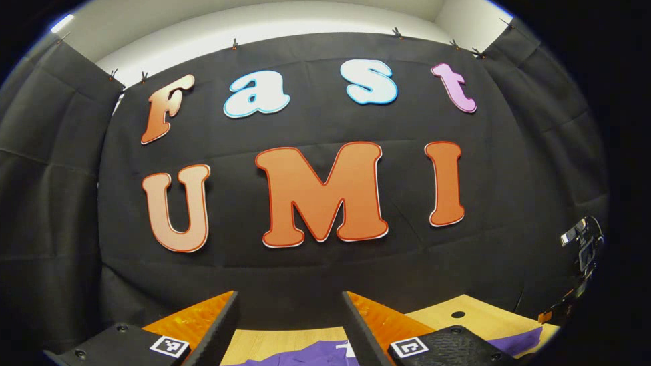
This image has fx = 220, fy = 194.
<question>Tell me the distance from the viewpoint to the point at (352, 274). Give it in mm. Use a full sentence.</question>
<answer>Along the camera's viewing axis, the point at (352, 274) is 604 millimeters out.</answer>
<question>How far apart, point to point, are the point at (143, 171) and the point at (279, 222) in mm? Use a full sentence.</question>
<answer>The point at (143, 171) and the point at (279, 222) sit about 605 millimeters from each other.</answer>
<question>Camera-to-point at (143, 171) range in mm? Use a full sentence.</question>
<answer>The z-distance from the camera to the point at (143, 171) is 617 millimeters.</answer>
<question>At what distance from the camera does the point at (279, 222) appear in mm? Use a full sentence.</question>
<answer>The range from the camera to the point at (279, 222) is 600 millimeters.</answer>
